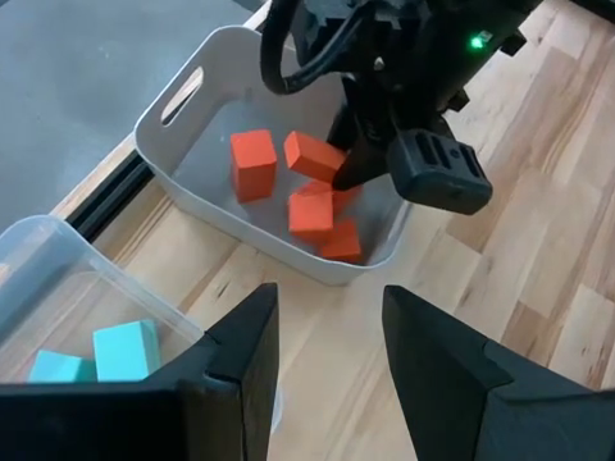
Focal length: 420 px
pixel (255, 44) depth value: 33 cm
pixel (109, 35) → pixel (217, 80) length: 141 cm
3D distance between pixel (44, 351) and pixel (32, 82): 145 cm
pixel (32, 82) z-depth: 137 cm
